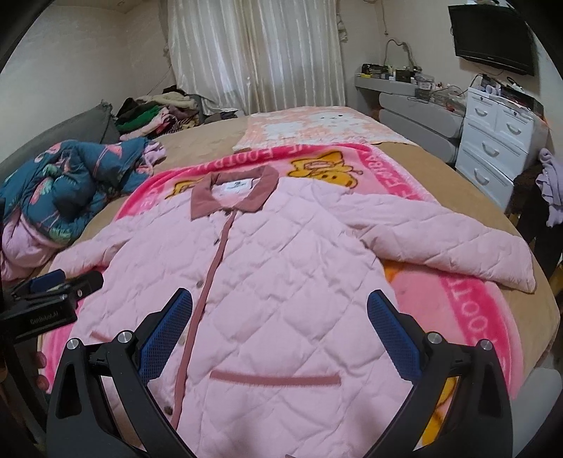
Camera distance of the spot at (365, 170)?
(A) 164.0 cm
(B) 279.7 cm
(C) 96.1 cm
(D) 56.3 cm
D
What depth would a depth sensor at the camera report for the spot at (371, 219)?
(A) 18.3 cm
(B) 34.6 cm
B
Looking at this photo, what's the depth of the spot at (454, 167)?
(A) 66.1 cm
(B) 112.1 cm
B
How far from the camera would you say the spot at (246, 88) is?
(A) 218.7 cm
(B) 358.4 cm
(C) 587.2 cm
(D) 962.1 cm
A
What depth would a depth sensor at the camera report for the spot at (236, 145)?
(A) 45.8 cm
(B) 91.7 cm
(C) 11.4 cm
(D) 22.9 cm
B
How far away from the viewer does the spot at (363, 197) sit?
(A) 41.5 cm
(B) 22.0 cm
A
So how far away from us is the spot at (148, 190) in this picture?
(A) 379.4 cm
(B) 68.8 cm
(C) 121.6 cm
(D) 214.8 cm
B
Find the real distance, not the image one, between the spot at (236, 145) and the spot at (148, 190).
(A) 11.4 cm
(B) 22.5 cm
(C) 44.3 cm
C
